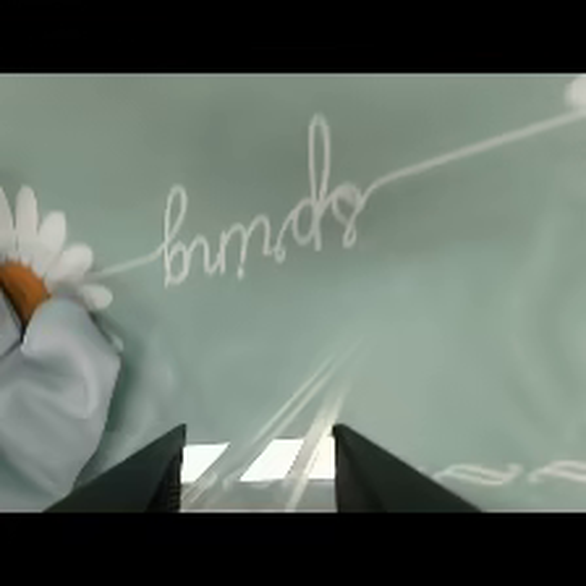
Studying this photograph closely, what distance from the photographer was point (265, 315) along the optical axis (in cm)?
24.9

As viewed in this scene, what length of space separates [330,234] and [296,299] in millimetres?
32

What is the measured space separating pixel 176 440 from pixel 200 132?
0.391ft

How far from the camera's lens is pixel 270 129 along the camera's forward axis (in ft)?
0.702

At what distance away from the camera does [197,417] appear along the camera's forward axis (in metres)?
0.295

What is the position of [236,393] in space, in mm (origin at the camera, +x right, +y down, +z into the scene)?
(-8, 31, 276)

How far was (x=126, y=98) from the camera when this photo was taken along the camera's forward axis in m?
0.237

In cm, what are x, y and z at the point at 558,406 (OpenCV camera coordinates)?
(10.3, 2.8, 20.5)

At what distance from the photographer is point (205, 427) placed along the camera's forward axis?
295mm

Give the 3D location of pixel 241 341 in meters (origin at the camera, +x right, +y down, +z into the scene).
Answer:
(-0.005, 0.007, 0.261)

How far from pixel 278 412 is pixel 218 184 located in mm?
103

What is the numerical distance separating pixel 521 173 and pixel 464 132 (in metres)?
0.021

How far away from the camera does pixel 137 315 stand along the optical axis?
28.1 centimetres

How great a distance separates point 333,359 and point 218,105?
0.107m

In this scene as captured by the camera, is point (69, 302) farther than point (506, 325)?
Yes

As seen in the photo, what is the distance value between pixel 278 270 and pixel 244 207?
0.028m

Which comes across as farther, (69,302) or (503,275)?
(69,302)

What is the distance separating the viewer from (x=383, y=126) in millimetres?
196

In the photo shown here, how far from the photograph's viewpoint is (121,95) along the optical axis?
9.36 inches

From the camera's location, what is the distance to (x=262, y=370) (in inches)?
10.32

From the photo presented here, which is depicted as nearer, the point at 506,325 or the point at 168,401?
the point at 506,325
